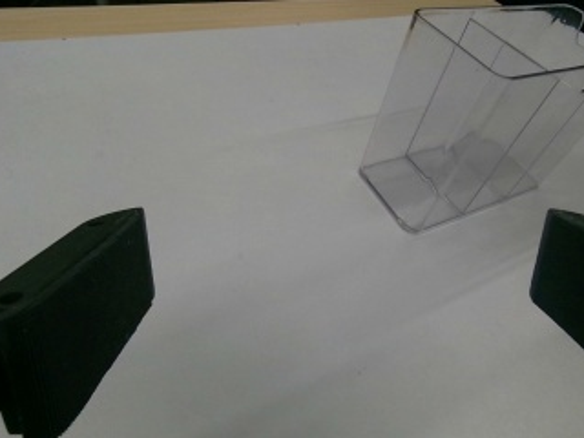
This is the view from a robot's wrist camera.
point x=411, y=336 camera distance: 7.3 inches.
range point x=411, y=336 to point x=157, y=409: 4.5 inches.
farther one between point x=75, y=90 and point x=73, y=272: Point x=75, y=90.
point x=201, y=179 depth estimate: 9.2 inches.
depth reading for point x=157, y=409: 6.0 inches.
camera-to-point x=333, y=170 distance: 10.0 inches.
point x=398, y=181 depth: 9.1 inches.
